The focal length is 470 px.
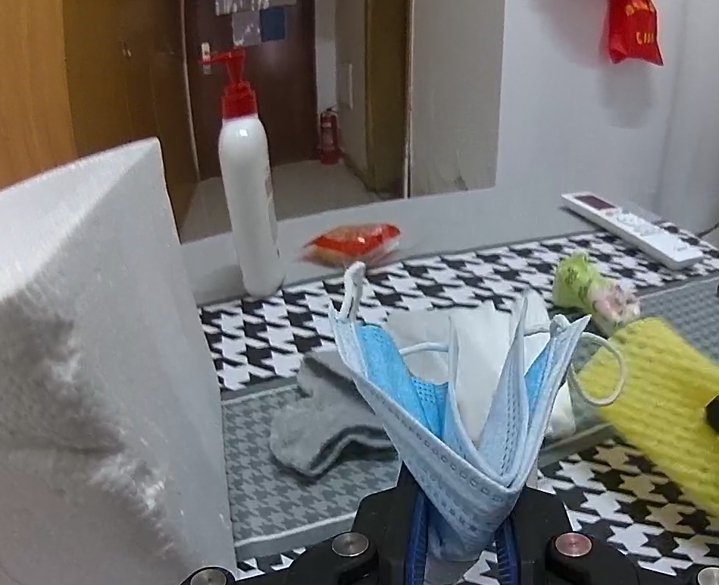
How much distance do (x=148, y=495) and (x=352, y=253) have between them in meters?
0.312

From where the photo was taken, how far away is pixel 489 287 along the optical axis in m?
0.372

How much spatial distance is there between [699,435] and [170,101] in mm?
3221

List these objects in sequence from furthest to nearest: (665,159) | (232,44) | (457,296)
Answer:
1. (232,44)
2. (665,159)
3. (457,296)

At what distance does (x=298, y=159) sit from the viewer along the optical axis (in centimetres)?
386.0

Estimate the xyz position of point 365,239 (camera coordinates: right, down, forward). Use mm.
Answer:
(5, -47, 416)

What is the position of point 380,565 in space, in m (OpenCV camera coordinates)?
(0.002, 0.046, 0.071)

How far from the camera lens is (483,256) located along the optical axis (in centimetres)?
42.6

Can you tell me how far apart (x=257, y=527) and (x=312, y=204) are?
2.777 metres

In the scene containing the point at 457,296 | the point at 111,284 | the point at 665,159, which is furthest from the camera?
the point at 665,159

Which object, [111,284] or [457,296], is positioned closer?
[111,284]

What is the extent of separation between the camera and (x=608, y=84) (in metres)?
1.311

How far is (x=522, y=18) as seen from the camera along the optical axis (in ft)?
3.823

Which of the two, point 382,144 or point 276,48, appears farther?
point 276,48

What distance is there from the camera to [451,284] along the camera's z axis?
0.383 meters

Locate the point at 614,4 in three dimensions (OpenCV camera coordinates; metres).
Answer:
(0.757, -0.969, 1.140)

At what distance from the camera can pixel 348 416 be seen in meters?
0.242

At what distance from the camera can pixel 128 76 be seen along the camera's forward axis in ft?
5.628

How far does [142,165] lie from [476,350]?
0.681 feet

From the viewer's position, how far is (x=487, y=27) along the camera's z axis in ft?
4.162

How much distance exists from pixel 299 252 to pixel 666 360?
0.354 metres

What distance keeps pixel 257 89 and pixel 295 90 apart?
31.2cm

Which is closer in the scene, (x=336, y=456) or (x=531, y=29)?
(x=336, y=456)
